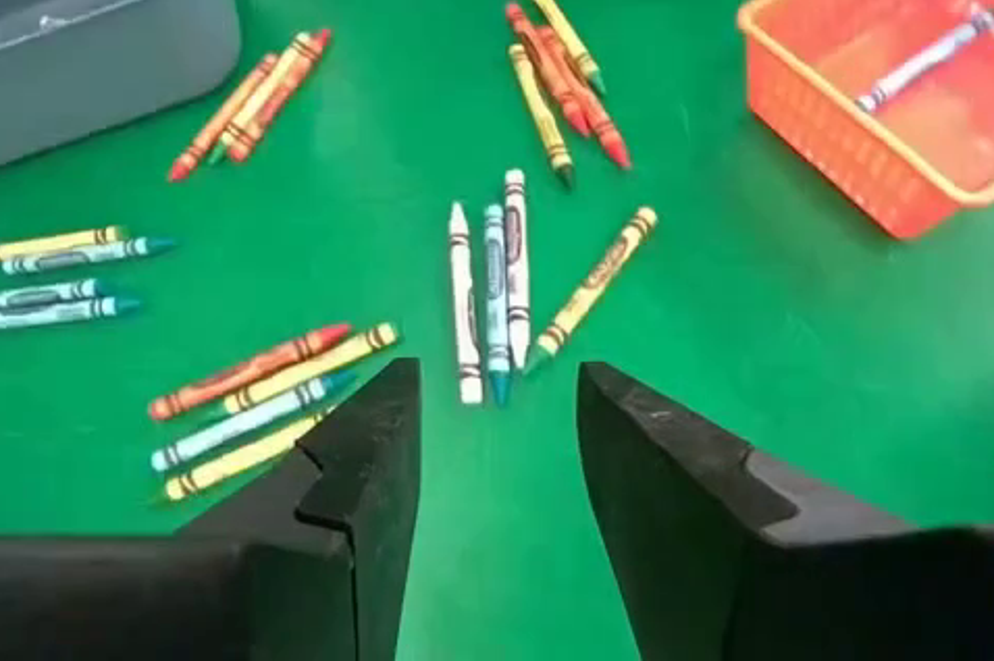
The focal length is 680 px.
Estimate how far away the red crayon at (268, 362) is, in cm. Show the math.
Real span ≈ 9.5 cm
Edge pixels: (150, 414), (350, 327)
Span in the image = √((350 − 150)² + (414 − 327)²) = 218 px
Depth = focal length × real span ÷ span in the image = 680 × 9.5 ÷ 218 = 29.6 cm
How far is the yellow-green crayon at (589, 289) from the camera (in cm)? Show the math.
Real span ≈ 9.0 cm
Edge pixels: (526, 372), (652, 210)
Span in the image = √((652 − 526)² + (372 − 210)²) = 205 px
Depth = focal length × real span ÷ span in the image = 680 × 9.0 ÷ 205 = 29.9 cm
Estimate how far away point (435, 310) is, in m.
0.296
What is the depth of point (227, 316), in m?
0.313
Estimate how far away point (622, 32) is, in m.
0.345
